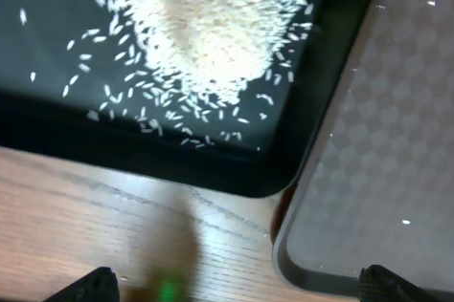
What advance is still needed to bring the fingertips level with the rice at [205, 48] (centimeters)? Number only.
13.0
How distant is the black tray at [24, 105] from the gripper fingertips (centimeters)? Number only.
17.9
Tell me the sideways offset of the rice at [205, 48] relative to the end effector. Answer in centimeters. Number only. Positive means right.
-1.9
Vertical misalignment, gripper frame, to the rice at [205, 48]: how much and which way (centimeters)? Number only. Positive means up.
5.7
